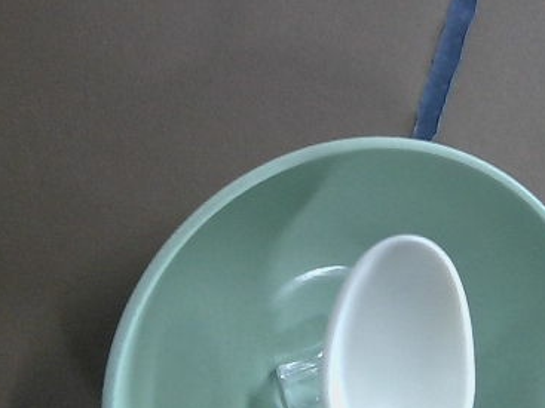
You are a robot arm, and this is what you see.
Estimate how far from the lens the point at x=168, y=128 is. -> The estimated depth of the point at x=168, y=128 from the camera is 21.4 centimeters.
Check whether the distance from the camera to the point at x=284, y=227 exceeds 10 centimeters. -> yes
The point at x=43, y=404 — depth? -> From the viewpoint of this photo, the point at x=43, y=404 is 21.2 centimeters away.
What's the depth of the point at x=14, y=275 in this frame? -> Measured from the camera, the point at x=14, y=275 is 20.9 centimeters away.
